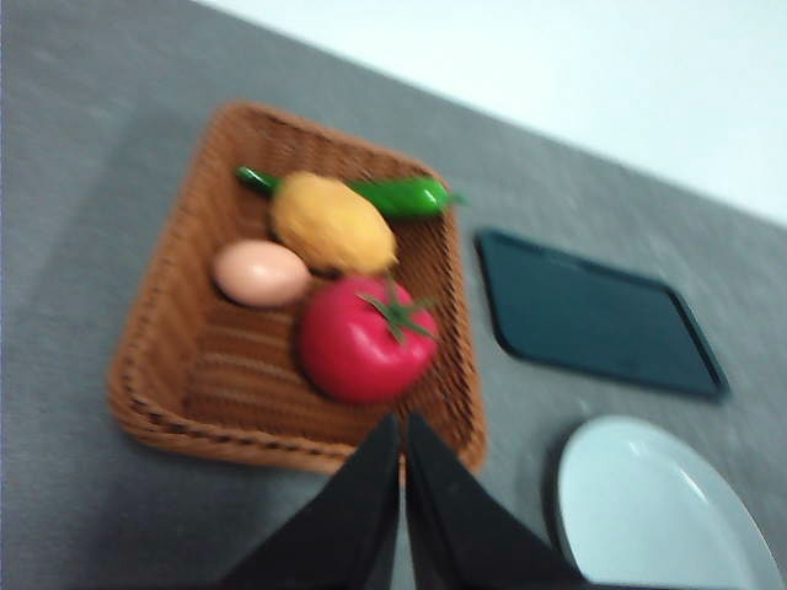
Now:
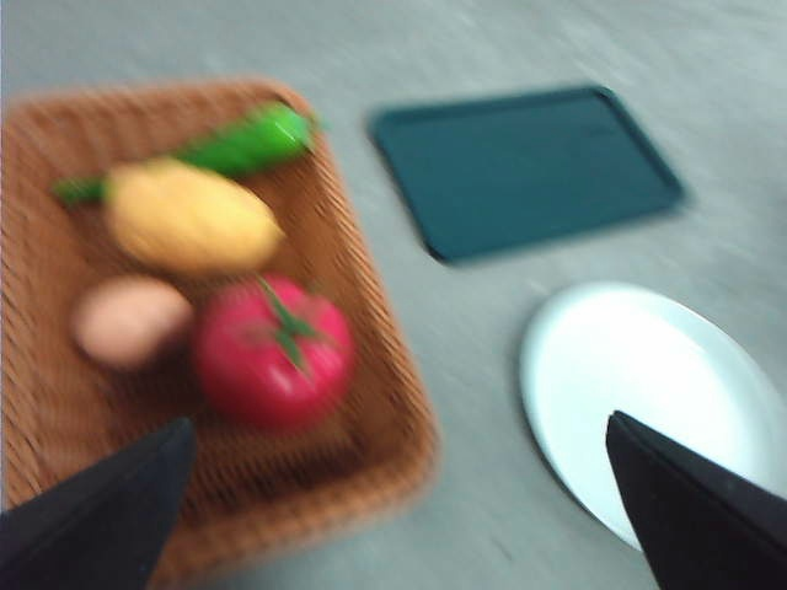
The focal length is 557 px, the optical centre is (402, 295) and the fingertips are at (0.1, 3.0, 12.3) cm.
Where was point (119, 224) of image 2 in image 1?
[284, 203]
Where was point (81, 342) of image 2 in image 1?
[215, 274]
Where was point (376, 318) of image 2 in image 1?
[459, 343]
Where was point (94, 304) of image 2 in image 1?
[237, 251]
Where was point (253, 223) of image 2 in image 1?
[382, 244]
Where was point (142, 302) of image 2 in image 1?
[279, 260]
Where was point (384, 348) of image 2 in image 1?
[458, 366]
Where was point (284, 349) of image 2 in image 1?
[389, 325]
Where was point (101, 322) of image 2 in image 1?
[238, 264]
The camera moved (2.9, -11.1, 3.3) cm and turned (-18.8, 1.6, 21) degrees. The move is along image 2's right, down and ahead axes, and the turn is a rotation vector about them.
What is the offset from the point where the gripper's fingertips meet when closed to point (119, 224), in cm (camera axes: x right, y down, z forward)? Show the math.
In image 1: (284, 203)
Lens distortion: small
With the camera's turn undone = (284, 203) rotated by (18.8, -1.6, -21) degrees = (191, 60)
Disparity in y = 60 - 224 = -164 px
Pixels from centre = 60 - 295 = -235 px
Depth = (focal length · move down - pixels from centre · move ahead) / disparity = (557 · (-11.1) - (-235) · 3.3) / (-164) = (-6182.7 - (-775.5)) / (-164) = -5407.2 / (-164) = 33.0 cm
Right of the camera = (x - centre x) · depth / focal length = (119 - 402) · 33.0 / 557 = -16.8 cm
Down from the camera = (y - centre y) · depth / focal length = (224 - 295) · 33.0 / 557 = -4.2 cm
From the fingertips = (right, down, depth) - fingertips = (-16.8, -4.2, 33.0) - (0.1, 3.0, 12.3) = (-16.9, -7.2, 20.7) cm
Would the fingertips close on that exact spot? no
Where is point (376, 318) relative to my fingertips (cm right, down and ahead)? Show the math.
In image 1: (459, 343)
Lens distortion: small
With the camera's turn undone = (459, 343) rotated by (18.8, -1.6, -21) degrees = (425, 140)
Disparity in y = 140 - 318 = -178 px
Pixels from centre = 140 - 295 = -155 px
Depth = (focal length · move down - pixels from centre · move ahead) / disparity = (557 · (-11.1) - (-155) · 3.3) / (-178) = (-6182.7 - (-511.5)) / (-178) = -5671.2 / (-178) = 31.9 cm
Right of the camera = (x - centre x) · depth / focal length = (376 - 402) · 31.9 / 557 = -1.5 cm
Down from the camera = (y - centre y) · depth / focal length = (318 - 295) · 31.9 / 557 = 1.3 cm
From the fingertips = (right, down, depth) - fingertips = (-1.5, 1.3, 31.9) - (0.1, 3.0, 12.3) = (-1.6, -1.7, 19.6) cm
Would the fingertips close on that exact spot? no
